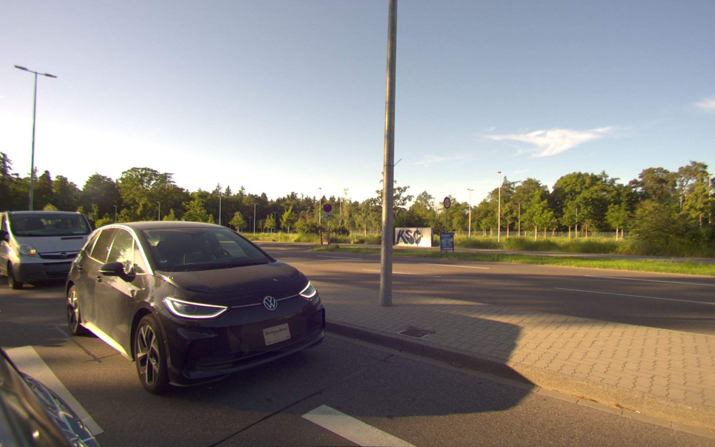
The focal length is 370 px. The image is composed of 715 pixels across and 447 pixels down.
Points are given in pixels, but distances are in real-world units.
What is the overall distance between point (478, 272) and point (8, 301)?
1197cm

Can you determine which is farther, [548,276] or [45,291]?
[548,276]

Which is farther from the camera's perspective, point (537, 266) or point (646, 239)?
point (646, 239)

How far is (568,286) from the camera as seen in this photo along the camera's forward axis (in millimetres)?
9104

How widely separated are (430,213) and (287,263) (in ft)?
151

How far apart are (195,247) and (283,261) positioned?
159 centimetres

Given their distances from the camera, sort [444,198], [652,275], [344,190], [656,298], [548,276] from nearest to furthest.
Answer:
[656,298], [548,276], [652,275], [444,198], [344,190]

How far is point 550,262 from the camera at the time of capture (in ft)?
51.0

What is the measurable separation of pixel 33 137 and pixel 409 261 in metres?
27.8

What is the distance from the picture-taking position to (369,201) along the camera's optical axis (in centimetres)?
3187

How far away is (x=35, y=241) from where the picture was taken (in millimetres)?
9321

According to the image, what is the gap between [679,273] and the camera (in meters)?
12.5

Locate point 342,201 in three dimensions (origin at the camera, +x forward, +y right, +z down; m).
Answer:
(58.21, -1.52, -3.11)

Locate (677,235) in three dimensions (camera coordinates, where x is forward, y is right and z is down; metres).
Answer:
(19.69, 17.26, 0.69)

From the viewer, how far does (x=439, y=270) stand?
12611mm

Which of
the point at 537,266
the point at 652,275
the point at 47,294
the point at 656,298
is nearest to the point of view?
the point at 656,298

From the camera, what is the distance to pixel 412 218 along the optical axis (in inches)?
1216

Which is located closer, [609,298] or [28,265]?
[609,298]

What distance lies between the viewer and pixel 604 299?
7.35m

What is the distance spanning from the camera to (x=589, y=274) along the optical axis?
11.6 meters

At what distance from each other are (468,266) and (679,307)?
8.07 m

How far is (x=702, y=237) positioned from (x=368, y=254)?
17.5 meters

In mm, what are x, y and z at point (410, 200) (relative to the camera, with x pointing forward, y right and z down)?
(31792, 4989, -1764)
